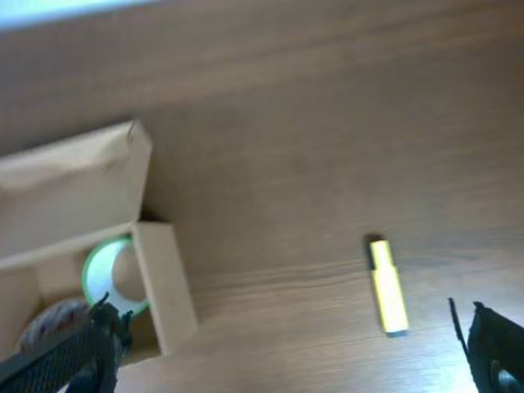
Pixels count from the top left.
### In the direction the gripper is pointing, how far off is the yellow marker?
Close to 271 mm.

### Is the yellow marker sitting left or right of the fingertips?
Pretty sure it's right.

